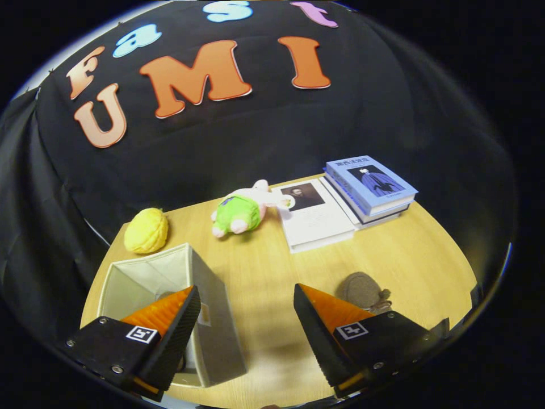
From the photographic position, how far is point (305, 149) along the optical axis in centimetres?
70.6

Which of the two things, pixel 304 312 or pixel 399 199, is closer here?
pixel 304 312

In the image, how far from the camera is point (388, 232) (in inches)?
15.64

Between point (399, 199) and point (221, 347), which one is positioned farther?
point (399, 199)

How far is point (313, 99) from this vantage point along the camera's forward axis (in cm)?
58.4

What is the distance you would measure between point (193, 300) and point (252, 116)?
659mm

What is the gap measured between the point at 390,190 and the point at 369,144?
1.500ft

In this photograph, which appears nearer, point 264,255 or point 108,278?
point 108,278

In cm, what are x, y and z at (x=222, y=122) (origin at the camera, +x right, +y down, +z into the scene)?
(-16.7, -33.9, 59.3)

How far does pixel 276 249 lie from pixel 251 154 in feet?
1.433

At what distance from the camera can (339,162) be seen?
0.536 m

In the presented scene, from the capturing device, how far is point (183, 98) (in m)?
0.501

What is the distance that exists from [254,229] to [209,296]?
277 mm

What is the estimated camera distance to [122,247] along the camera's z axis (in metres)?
0.519

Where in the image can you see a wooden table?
(405,255)

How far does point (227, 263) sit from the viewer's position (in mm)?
407

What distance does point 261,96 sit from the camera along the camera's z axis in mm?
554

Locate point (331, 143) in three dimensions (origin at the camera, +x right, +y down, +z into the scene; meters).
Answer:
(0.247, -0.285, 0.703)
